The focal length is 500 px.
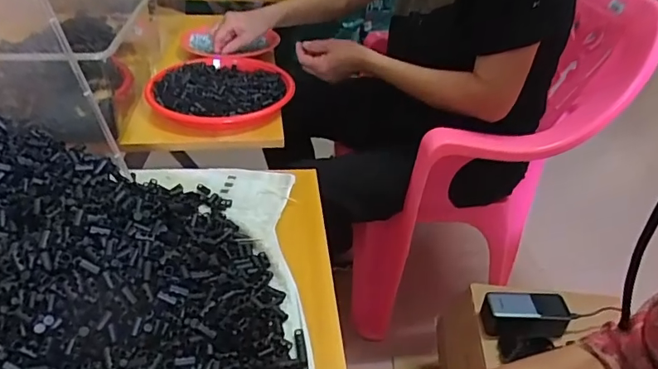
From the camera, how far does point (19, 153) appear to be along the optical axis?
53.7cm

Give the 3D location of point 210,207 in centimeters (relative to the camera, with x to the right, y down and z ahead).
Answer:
(-14.5, 2.8, 61.7)

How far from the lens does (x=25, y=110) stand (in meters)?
0.679

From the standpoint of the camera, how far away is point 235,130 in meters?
0.757

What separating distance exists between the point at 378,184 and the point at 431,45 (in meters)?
0.274

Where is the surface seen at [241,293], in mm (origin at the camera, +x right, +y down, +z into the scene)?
(-86, 107, 494)

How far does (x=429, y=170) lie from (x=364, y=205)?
129 millimetres

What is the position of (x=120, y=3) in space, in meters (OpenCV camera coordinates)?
(-0.443, -0.385, 1.068)

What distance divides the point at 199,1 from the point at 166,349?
116.5 cm

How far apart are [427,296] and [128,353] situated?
1.006 metres

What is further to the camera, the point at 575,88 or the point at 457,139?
the point at 575,88

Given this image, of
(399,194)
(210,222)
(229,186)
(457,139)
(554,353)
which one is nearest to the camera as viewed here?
(554,353)

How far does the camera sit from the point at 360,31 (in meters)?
1.951

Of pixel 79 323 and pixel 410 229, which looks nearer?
pixel 79 323

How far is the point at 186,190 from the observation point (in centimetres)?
63.7

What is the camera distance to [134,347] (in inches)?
17.55

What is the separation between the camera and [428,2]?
2.813 feet

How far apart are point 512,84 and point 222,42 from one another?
54.2cm

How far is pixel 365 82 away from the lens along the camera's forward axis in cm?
94.0

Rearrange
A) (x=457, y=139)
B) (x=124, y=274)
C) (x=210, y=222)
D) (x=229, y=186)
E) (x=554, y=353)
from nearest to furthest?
(x=554, y=353), (x=124, y=274), (x=210, y=222), (x=229, y=186), (x=457, y=139)

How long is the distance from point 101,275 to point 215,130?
1.131 feet

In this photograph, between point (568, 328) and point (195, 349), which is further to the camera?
point (568, 328)

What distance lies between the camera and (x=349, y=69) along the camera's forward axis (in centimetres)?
87.6
